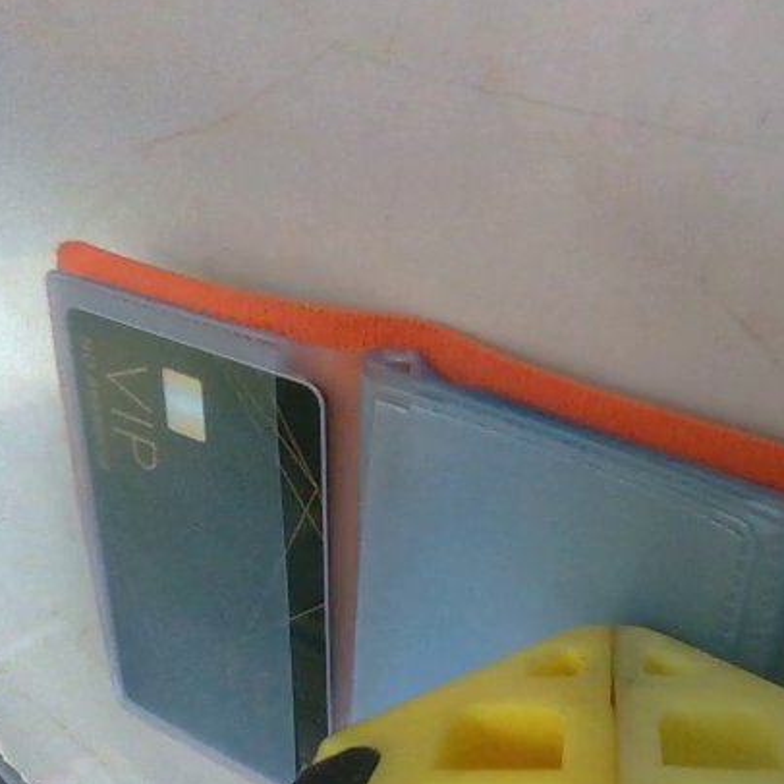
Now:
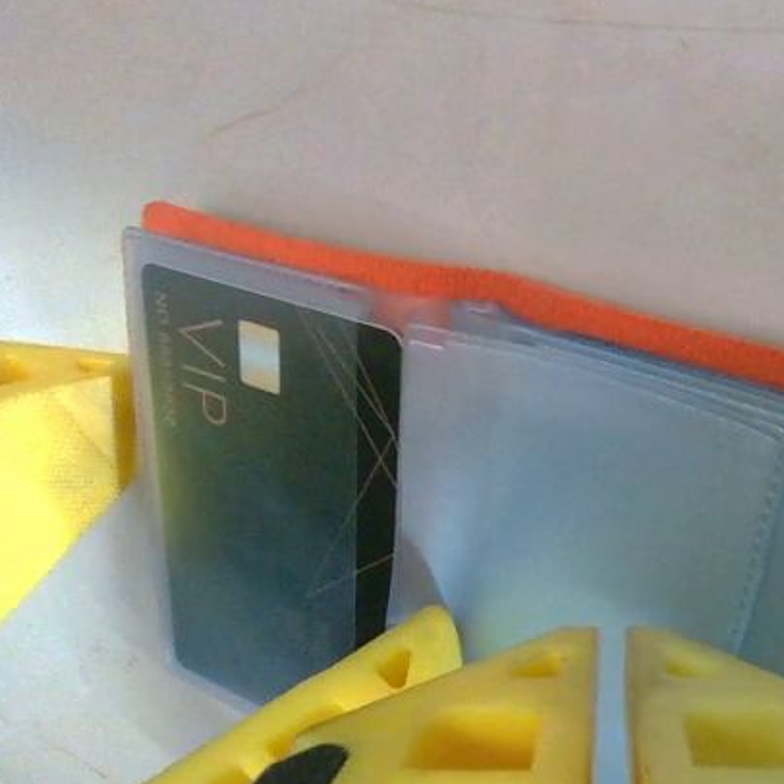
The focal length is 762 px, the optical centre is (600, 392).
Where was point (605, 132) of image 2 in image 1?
[515, 204]
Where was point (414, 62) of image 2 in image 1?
[337, 107]
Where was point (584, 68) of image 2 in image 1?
[498, 138]
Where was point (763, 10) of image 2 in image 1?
[668, 108]
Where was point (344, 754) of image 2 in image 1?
on the gripper
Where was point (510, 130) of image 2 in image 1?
[427, 188]
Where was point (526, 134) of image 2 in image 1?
[441, 194]
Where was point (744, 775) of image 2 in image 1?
on the gripper
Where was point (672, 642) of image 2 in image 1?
on the gripper
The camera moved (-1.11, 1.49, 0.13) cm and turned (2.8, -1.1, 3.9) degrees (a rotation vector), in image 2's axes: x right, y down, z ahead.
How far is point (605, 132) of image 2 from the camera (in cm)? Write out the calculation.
Same point in image 1: (515, 204)
Lens distortion: small
Corrected for the turn = (515, 204) rotated by (-2.8, 1.1, -3.9) degrees = (519, 249)
Disparity in y = 249 - 132 = 117 px
Pixels from centre = 249 - 392 = -143 px
Depth = (focal length * move down - pixels from centre * move ahead) / disparity = (762 * 1.49 - (-143) * 0.13) / 117 = (1135.38 - (-18.59)) / 117 = 1153.97 / 117 = 9.9 cm
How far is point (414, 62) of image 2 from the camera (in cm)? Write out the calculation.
Same point in image 1: (337, 107)
Lens distortion: small
Corrected for the turn = (337, 107) rotated by (-2.8, 1.1, -3.9) degrees = (340, 168)
Disparity in y = 168 - 62 = 106 px
Pixels from centre = 168 - 392 = -224 px
Depth = (focal length * move down - pixels from centre * move ahead) / disparity = (762 * 1.49 - (-224) * 0.13) / 106 = (1135.38 - (-29.12)) / 106 = 1164.5 / 106 = 11.0 cm
